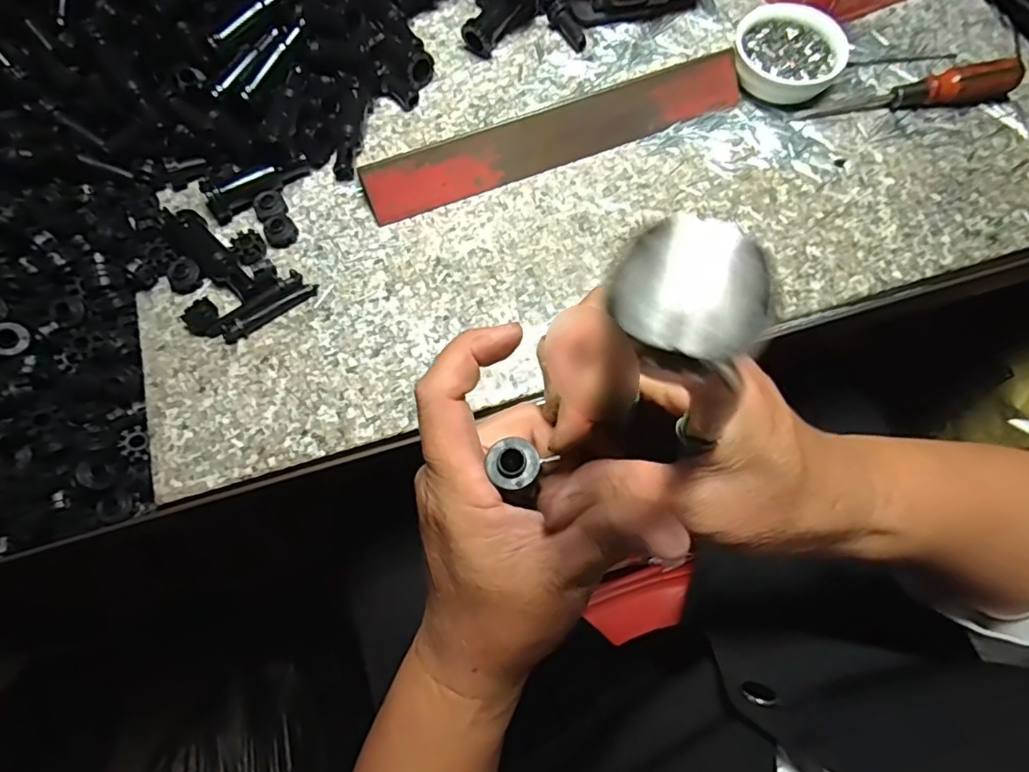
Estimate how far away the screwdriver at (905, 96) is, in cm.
38.4
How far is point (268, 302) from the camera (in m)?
0.34
